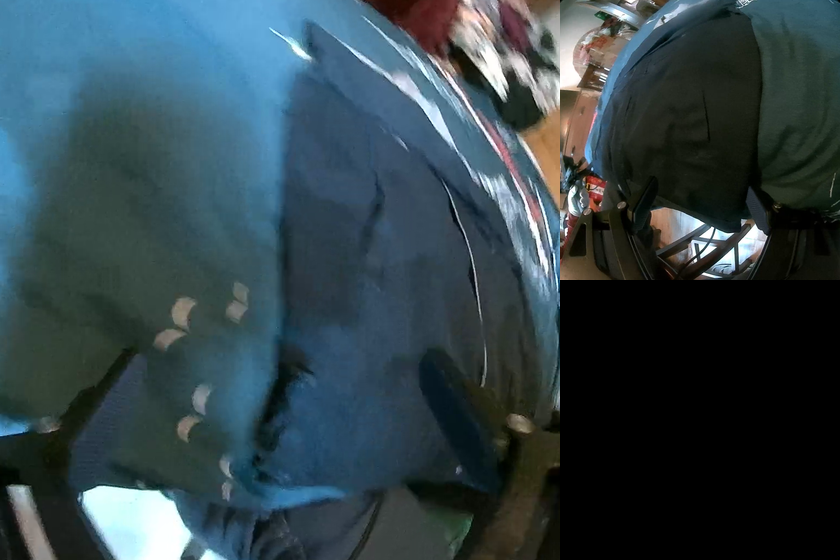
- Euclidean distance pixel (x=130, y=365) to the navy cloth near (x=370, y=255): 16.6 centimeters
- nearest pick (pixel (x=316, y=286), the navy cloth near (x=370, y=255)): pixel (x=316, y=286)
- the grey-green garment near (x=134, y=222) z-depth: 12.7 centimeters
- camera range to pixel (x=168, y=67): 17.0 centimeters
